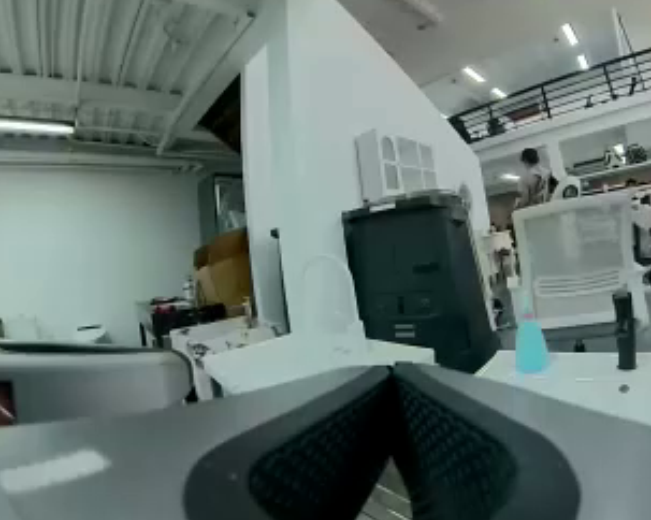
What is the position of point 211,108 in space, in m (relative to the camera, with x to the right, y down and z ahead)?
(-1.228, -1.517, 3.112)

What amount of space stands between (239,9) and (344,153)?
4.594 ft

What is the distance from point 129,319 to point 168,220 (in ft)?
4.501

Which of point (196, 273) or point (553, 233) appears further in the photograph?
point (196, 273)

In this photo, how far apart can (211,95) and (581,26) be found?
19.431 feet

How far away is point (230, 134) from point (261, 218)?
1.734 meters

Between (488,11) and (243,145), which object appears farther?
(488,11)

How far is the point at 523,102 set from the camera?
4703 mm

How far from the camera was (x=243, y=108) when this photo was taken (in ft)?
7.313

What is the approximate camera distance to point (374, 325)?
152.8 cm

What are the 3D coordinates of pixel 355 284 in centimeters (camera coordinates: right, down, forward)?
(14.4, 12.2, 158.3)

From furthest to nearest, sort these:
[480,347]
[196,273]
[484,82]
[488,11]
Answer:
1. [484,82]
2. [488,11]
3. [196,273]
4. [480,347]

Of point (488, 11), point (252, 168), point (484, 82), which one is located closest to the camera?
point (252, 168)

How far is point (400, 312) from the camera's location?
1440mm

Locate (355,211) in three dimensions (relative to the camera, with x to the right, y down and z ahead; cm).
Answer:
(13.7, -22.3, 148.6)

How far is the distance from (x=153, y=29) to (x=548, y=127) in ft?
18.109

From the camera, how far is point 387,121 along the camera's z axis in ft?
10.315

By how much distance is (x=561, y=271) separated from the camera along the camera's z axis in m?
1.015

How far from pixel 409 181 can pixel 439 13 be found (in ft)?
15.580

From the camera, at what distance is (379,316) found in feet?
4.953

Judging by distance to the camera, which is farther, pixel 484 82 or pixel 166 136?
pixel 484 82

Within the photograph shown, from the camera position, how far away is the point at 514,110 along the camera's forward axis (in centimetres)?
494.0

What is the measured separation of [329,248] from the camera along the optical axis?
1.509 metres
